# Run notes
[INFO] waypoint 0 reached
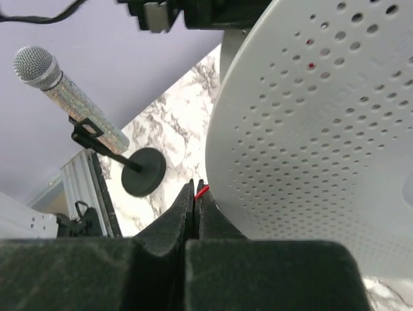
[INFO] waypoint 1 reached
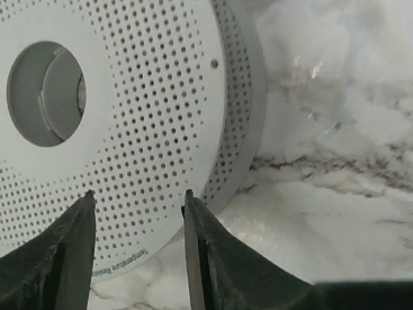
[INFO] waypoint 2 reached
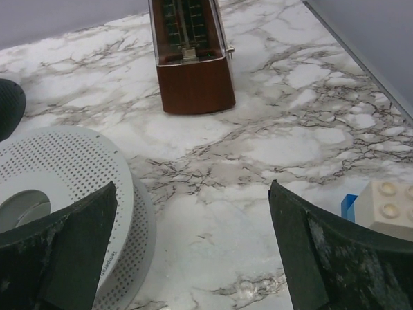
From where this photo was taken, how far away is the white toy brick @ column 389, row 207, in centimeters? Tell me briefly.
The depth is 17.8cm.

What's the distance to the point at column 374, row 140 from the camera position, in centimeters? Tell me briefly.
Estimated at 29.5cm.

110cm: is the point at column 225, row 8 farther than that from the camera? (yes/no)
No.

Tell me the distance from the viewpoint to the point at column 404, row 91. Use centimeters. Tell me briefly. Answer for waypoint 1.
Roughly 22.0cm from the viewpoint.

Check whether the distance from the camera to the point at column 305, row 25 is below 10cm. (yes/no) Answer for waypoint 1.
No.

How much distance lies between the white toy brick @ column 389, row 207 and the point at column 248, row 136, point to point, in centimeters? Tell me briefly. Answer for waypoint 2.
The distance is about 16.9cm.

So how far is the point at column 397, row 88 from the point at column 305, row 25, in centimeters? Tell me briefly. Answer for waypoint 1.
It's about 5.5cm.

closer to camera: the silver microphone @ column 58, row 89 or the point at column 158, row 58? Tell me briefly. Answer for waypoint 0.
The silver microphone @ column 58, row 89, I think.

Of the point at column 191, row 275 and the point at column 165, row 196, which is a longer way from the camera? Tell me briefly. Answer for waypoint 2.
The point at column 165, row 196 is more distant.

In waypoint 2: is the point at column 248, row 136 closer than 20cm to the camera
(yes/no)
No.

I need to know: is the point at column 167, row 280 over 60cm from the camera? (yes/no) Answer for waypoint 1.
No.

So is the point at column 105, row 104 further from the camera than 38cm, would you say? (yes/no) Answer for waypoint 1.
No.

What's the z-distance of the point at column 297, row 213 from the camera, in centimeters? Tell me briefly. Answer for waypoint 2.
It's roughly 10.8cm from the lens.

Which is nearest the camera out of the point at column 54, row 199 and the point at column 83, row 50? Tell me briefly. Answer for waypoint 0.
Closer: the point at column 83, row 50

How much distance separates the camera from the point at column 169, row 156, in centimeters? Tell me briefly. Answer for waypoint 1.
The depth is 19.6cm.

